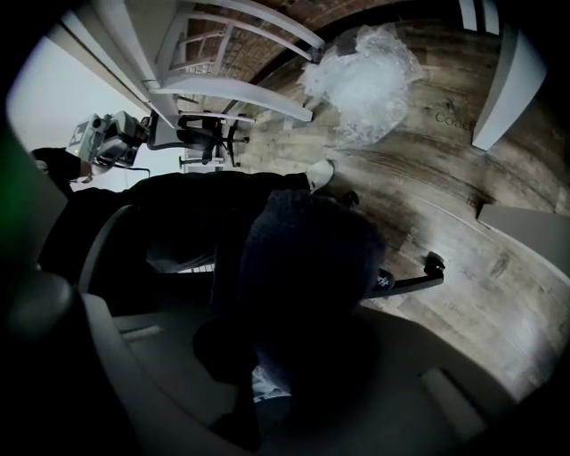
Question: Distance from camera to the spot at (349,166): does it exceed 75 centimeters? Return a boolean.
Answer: False

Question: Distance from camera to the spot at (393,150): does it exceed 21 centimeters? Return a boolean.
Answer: True

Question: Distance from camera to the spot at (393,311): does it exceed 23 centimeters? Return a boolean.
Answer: True

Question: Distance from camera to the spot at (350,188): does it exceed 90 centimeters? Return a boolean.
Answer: False

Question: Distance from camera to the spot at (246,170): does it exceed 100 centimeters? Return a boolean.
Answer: True

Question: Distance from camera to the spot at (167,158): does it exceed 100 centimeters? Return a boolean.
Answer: True

